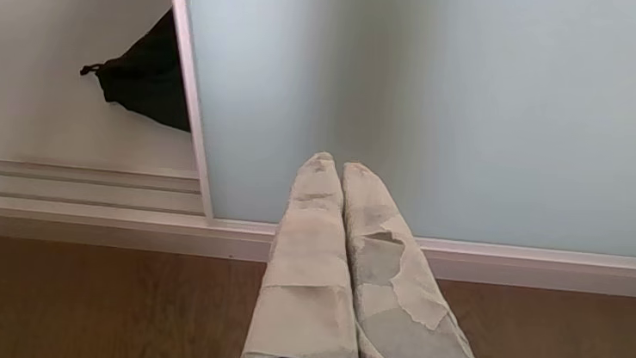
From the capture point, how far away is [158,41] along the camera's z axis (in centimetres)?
96.8

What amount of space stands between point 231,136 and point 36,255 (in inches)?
15.78

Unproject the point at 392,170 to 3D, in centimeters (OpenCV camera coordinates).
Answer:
(9.1, -0.9, 70.7)

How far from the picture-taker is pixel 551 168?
703 mm

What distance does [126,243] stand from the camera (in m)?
0.838

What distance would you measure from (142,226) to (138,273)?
7.5 cm

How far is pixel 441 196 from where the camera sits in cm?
74.9

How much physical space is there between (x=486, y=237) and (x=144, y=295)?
0.509m

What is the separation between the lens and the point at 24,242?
835mm

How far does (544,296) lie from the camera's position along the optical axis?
881mm

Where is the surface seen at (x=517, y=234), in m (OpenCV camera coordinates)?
(0.284, 0.081, 0.812)

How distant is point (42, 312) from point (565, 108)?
73.5 centimetres

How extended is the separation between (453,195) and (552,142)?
5.53 inches

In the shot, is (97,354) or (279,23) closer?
(279,23)

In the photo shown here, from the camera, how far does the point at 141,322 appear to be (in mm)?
772

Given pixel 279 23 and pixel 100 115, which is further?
pixel 100 115

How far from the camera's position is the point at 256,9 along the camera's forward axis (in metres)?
0.537

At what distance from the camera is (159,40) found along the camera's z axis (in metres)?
0.972

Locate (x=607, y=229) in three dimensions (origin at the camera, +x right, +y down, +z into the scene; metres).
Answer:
(0.404, 0.072, 0.801)

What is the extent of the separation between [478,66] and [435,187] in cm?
19.5

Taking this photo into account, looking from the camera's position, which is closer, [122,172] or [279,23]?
[279,23]
